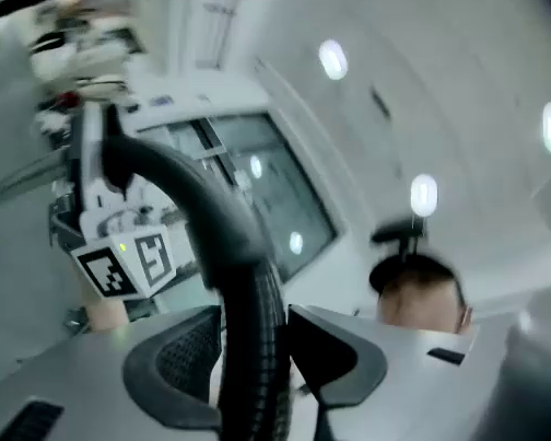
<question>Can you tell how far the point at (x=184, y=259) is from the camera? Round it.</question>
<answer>2.1 metres.</answer>
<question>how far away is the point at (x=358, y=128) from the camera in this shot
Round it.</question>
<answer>3.3 metres.</answer>
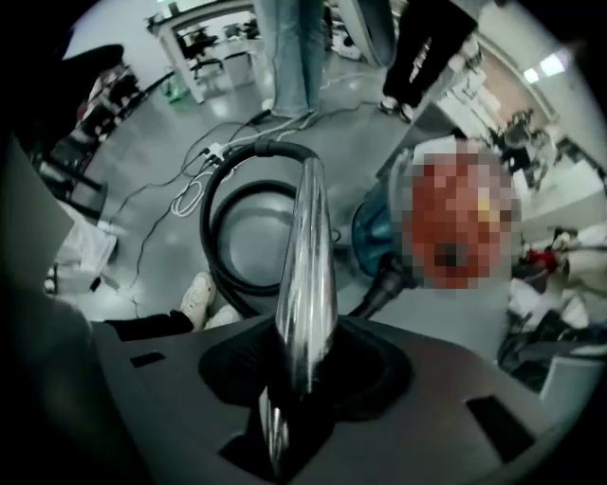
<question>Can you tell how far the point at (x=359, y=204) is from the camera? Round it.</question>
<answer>0.6 metres.</answer>
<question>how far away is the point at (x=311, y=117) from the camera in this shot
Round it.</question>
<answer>0.7 metres.</answer>
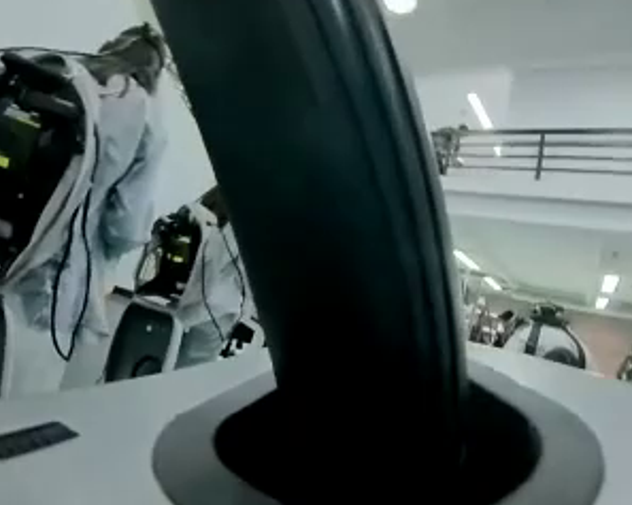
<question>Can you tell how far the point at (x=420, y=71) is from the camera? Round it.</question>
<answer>4.8 metres.</answer>
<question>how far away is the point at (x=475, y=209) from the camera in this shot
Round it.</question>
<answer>3.5 metres.</answer>
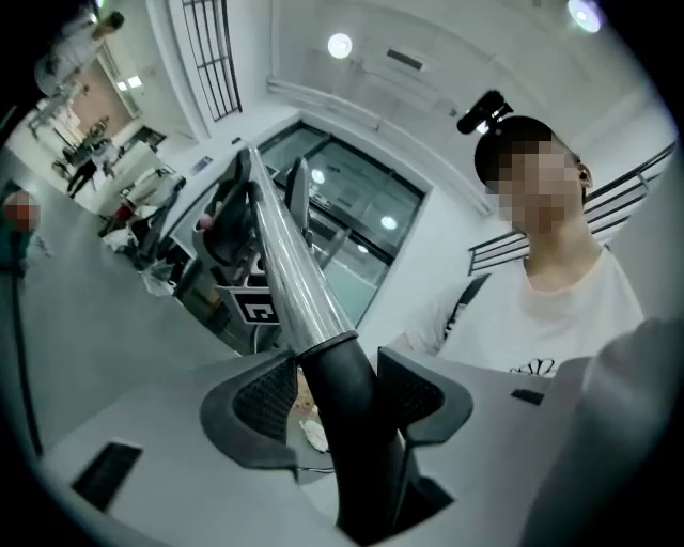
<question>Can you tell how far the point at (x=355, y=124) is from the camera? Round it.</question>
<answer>2.9 metres.</answer>
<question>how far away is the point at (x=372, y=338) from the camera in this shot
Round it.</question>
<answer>2.2 metres.</answer>
